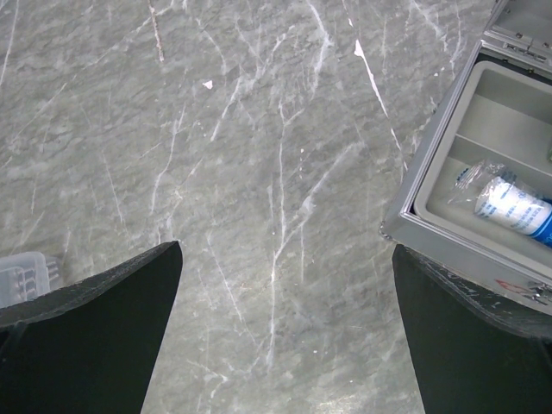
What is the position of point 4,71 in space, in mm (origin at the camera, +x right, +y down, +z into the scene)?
(-331, -166, 475)

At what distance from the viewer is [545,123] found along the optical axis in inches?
11.85

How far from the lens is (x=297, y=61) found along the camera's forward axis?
1.408ft

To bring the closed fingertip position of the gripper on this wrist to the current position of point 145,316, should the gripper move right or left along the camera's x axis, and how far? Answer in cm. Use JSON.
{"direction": "left", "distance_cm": 4.4}

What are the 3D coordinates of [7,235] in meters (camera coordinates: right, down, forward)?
(-0.299, 0.031, 0.433)

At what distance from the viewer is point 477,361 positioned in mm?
76

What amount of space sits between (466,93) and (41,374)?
309 mm

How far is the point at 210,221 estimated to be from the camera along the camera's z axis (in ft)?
1.332

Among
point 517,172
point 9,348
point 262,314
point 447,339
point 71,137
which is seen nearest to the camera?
point 9,348

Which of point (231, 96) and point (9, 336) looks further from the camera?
point (231, 96)

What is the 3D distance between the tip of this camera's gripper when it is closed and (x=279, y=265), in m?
0.242

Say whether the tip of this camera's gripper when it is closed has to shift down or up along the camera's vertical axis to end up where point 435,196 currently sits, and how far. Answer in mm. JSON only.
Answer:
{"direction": "up", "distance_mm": 27}

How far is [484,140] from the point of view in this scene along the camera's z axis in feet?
0.993

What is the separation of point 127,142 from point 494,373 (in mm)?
437

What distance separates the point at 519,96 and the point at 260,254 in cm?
27.8

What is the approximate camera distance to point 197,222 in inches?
16.05

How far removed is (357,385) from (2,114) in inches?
19.99

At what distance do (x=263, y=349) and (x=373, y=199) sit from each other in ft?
0.624

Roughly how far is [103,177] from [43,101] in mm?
127

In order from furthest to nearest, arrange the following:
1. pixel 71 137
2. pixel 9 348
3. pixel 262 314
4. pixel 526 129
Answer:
pixel 71 137 → pixel 262 314 → pixel 526 129 → pixel 9 348

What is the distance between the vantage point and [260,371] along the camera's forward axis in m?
0.370

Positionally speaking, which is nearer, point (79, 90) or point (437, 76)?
point (437, 76)

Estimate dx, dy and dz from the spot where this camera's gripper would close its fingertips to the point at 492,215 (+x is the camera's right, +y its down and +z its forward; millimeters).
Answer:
(158, -12, 118)

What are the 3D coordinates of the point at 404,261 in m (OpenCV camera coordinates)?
(0.046, 0.020, 0.131)

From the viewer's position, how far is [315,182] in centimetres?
40.0

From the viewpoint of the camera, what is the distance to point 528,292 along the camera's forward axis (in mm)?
274
